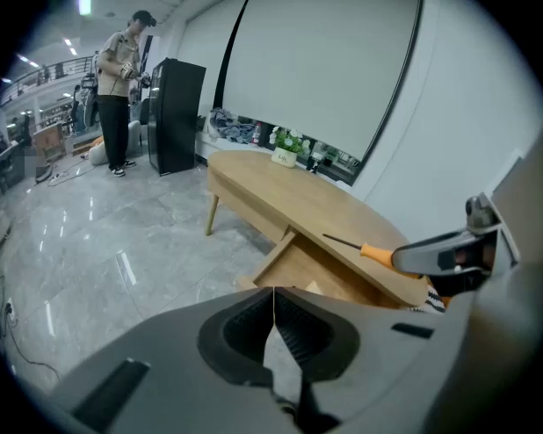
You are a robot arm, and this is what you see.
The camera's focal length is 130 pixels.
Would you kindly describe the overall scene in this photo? The photo shows a bright indoor space with a shiny, pale tiled floor and a light wooden table whose drawer is open. A gripper at the right holds a tool with an orange handle, and a person stands near a black cabinet in the background. A potted plant sits near the far end of the table, beside large covered windows.
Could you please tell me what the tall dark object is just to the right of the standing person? It is a tall black cabinet standing on the floor.
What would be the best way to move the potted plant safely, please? Hold the pot and keep it upright.
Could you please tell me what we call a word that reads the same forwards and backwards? A palindrome.
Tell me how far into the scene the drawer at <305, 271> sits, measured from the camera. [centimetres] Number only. 33.0
